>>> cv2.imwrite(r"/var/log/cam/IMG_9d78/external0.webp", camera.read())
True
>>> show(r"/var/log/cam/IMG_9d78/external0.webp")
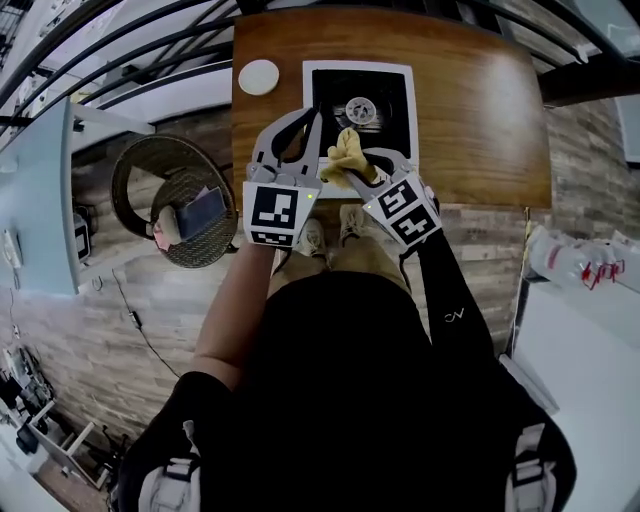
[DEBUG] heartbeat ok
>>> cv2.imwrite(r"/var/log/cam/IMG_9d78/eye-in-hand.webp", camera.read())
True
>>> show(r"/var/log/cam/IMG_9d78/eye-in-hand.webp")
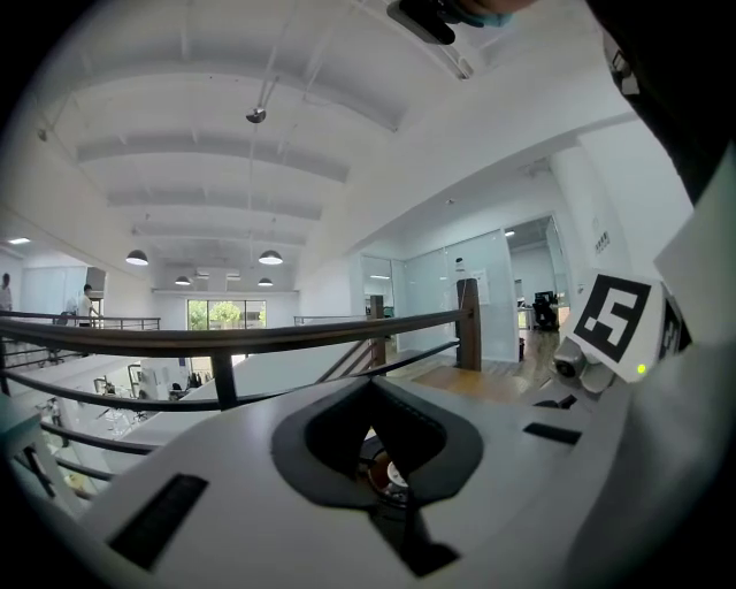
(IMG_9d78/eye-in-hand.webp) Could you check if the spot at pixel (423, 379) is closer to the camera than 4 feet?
yes
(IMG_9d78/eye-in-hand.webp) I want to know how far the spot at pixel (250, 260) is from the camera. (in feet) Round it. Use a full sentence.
The distance between the camera and the spot at pixel (250, 260) comes out to 16 feet.
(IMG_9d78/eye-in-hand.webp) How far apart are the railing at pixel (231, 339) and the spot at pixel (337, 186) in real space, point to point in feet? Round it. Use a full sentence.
Measured in 3D, the distance from the railing at pixel (231, 339) to the spot at pixel (337, 186) is 12 feet.
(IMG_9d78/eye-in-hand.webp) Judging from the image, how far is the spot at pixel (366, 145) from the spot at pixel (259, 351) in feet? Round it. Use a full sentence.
Taking depth into account, the spot at pixel (366, 145) and the spot at pixel (259, 351) are 11 feet apart.
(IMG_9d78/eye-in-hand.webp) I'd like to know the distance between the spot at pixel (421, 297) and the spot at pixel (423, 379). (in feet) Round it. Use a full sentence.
Measured point to point, the spot at pixel (421, 297) and the spot at pixel (423, 379) are 11 feet apart.
